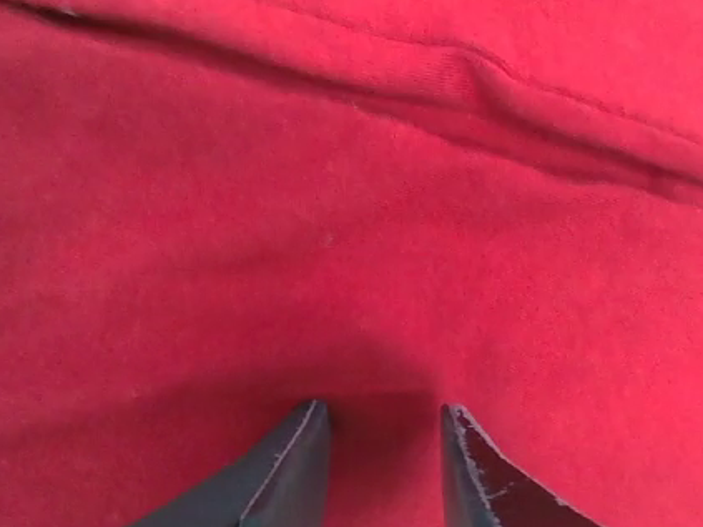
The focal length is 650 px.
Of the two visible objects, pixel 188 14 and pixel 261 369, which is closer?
pixel 188 14

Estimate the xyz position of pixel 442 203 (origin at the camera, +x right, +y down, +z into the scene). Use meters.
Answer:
(0.020, -0.013, 0.141)

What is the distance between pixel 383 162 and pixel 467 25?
0.033 m

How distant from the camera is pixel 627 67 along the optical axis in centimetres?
14.6

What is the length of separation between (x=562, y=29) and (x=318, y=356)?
0.090 metres

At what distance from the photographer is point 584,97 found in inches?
5.69

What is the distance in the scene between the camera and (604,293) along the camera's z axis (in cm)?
15.6

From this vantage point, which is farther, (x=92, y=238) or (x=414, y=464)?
(x=414, y=464)

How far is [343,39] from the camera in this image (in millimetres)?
129

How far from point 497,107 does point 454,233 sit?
28 mm

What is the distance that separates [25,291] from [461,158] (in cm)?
9.0

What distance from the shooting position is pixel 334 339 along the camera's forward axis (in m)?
0.145

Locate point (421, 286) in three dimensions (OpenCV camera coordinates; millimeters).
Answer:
(16, 5, 145)

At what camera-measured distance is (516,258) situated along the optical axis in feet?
0.486

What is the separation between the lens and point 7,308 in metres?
0.130

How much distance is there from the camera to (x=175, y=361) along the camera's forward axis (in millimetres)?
138

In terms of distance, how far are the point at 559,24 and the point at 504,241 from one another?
49 mm

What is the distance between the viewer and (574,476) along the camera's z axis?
16.5 cm

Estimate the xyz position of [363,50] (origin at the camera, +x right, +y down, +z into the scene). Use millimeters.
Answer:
(3, -41, 130)

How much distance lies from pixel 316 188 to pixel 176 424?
0.193ft
